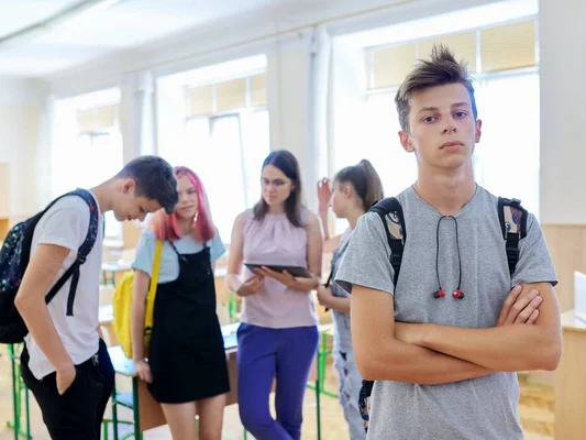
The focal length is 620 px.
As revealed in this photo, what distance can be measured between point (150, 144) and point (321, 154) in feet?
10.8

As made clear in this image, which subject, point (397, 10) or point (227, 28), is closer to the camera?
point (397, 10)

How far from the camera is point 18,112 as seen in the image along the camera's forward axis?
1039 cm

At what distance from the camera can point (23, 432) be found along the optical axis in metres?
3.94

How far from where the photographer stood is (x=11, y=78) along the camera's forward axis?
33.9 ft

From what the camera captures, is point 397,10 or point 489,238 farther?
point 397,10

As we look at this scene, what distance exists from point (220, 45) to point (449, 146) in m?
6.55

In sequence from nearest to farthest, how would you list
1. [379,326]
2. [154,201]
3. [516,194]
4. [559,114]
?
[379,326] < [154,201] < [559,114] < [516,194]

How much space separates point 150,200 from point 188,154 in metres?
6.53

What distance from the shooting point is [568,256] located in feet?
14.9

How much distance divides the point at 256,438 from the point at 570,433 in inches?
58.6

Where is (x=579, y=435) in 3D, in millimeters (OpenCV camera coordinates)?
(1331, 997, 2861)

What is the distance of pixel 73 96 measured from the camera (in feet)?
32.6

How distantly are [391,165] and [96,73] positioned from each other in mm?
5438

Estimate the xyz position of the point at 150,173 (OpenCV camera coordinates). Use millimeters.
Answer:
(-500, -163, 2162)

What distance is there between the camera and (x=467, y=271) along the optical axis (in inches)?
48.2

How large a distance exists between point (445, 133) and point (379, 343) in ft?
1.42

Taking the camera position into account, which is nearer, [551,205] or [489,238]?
[489,238]

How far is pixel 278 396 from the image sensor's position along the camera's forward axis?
267 centimetres

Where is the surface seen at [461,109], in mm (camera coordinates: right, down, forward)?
(339, -223, 1245)

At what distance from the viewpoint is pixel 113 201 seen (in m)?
2.10

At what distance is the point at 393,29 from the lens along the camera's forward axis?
568 cm

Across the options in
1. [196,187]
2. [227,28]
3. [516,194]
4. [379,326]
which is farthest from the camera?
[227,28]
